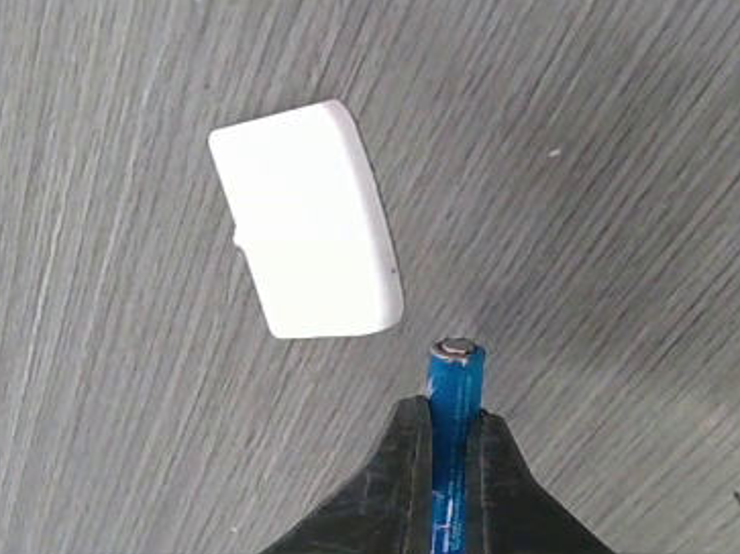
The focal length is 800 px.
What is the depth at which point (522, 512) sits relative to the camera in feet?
0.306

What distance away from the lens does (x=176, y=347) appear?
8.45 inches

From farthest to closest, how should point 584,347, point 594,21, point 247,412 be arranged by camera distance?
point 247,412 > point 584,347 > point 594,21

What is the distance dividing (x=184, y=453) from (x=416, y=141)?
11.9 centimetres

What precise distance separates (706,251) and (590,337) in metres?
0.029

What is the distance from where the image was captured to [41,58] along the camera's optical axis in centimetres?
20.3

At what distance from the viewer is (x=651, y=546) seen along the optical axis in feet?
0.534

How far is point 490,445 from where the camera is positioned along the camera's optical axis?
0.402 ft

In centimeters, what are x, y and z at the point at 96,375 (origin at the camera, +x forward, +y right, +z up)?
(23.5, -7.7, -2.8)

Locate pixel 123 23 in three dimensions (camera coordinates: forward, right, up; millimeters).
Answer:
(187, -53, 55)

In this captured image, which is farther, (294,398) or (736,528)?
(294,398)

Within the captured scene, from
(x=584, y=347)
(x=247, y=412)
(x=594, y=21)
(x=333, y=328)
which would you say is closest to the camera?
(x=594, y=21)

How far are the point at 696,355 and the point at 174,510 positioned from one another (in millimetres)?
162

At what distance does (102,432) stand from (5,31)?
111mm

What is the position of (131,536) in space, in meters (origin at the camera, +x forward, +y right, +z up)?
(0.255, -0.074, -0.082)

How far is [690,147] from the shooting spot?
133 millimetres

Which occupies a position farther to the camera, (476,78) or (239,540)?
(239,540)

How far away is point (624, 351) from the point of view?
151 millimetres

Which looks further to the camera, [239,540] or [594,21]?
[239,540]

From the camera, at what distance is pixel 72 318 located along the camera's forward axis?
0.232 m

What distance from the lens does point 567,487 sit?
0.168 m
